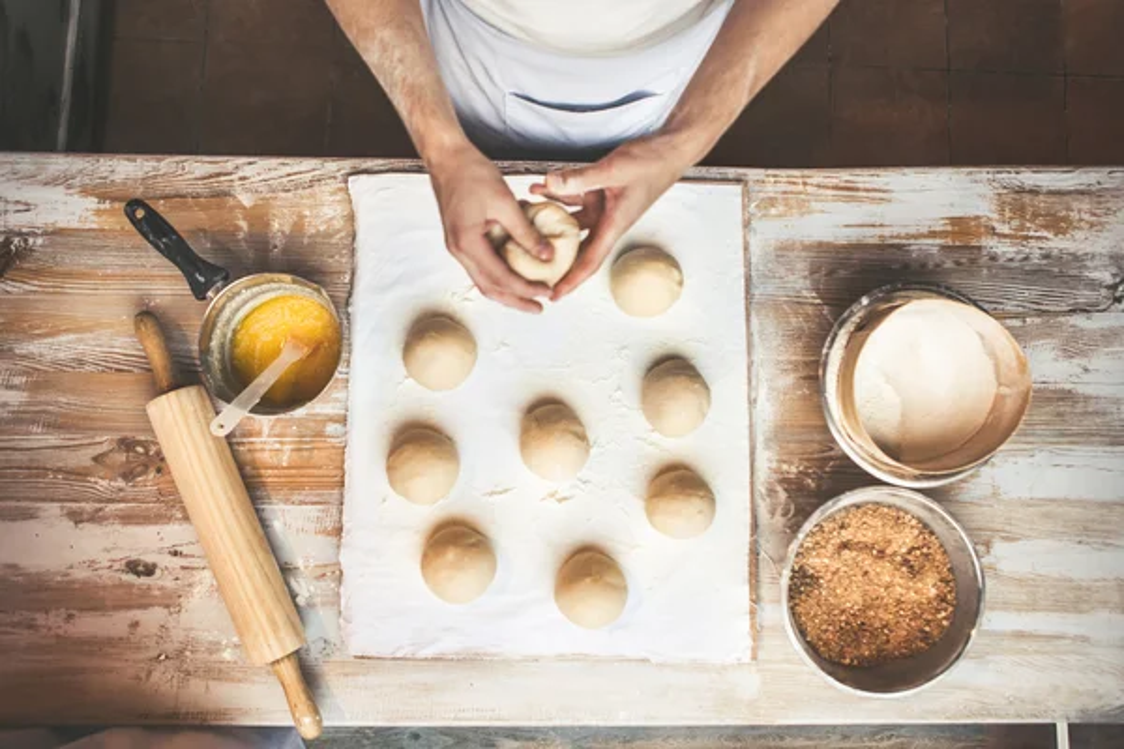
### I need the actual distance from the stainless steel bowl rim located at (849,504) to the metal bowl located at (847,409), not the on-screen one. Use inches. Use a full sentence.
The vector from the stainless steel bowl rim located at (849,504) to the metal bowl located at (847,409) has a length of 4 in.

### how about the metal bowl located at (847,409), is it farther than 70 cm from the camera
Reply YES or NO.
YES

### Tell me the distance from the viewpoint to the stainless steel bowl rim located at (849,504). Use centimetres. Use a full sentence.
The distance from the camera to the stainless steel bowl rim located at (849,504) is 111 cm.

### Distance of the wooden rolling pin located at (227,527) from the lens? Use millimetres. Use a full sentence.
Looking through the camera, the wooden rolling pin located at (227,527) is about 1097 mm away.

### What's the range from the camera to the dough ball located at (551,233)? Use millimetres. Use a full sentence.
Measured from the camera, the dough ball located at (551,233) is 1051 mm away.

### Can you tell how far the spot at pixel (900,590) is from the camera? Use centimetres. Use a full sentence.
The camera sees the spot at pixel (900,590) at a depth of 112 cm.

